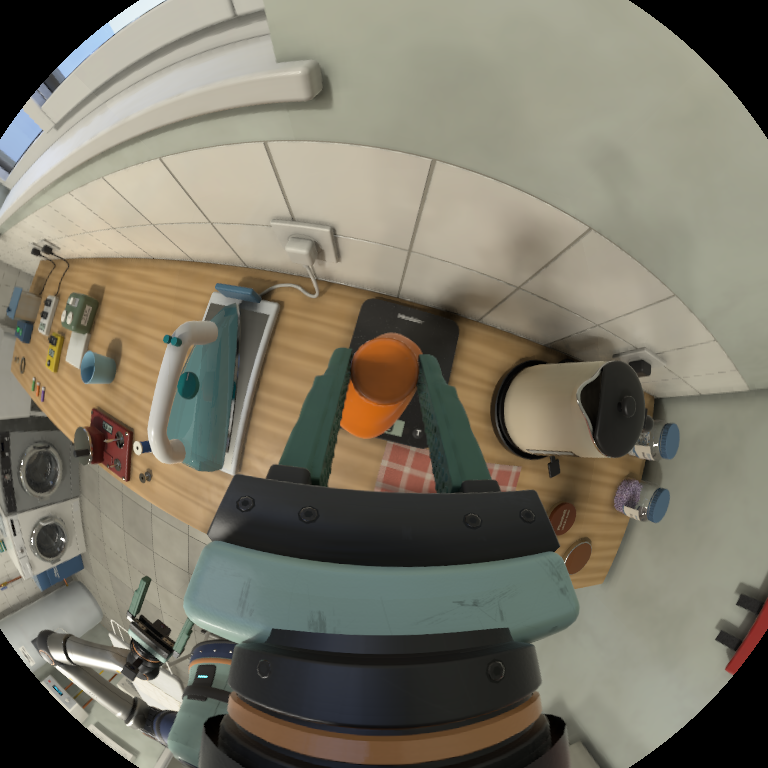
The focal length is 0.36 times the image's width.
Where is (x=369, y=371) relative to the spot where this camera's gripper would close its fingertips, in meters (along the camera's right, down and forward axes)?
(-0.008, 0.006, -0.019)

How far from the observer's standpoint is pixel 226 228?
0.318 meters

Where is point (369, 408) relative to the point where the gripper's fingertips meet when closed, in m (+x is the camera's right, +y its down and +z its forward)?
(-0.010, 0.030, 0.022)

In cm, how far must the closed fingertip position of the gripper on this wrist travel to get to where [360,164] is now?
17.9

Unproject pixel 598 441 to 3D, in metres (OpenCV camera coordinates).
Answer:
(0.239, 0.064, 0.236)

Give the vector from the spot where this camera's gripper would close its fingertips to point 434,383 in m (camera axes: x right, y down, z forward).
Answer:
(0.024, 0.012, -0.036)

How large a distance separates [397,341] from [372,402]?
0.036m

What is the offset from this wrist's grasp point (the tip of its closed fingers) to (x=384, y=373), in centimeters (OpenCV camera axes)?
(0.0, 0.7, -1.9)

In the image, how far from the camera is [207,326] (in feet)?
1.097

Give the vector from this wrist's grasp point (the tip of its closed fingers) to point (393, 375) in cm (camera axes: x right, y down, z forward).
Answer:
(0.5, 0.8, -1.8)

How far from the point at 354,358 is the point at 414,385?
3.6 centimetres

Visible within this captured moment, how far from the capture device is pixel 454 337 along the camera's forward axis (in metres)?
0.442

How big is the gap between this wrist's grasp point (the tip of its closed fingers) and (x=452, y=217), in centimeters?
17.5

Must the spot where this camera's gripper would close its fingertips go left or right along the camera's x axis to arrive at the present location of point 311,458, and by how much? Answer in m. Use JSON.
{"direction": "left", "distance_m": 0.023}

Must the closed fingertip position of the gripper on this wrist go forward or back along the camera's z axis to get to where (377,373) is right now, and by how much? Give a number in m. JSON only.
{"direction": "back", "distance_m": 0.019}

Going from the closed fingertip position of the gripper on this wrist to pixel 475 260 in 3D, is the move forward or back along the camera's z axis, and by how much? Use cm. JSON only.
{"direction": "forward", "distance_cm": 12.3}

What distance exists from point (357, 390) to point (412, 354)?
0.036m

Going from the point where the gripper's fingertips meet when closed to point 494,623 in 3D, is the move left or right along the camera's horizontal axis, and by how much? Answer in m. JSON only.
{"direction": "right", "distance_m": 0.020}

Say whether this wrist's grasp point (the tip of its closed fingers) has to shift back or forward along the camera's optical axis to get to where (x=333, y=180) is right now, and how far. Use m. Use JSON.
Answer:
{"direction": "forward", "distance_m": 0.042}

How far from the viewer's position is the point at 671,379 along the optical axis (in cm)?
35.4
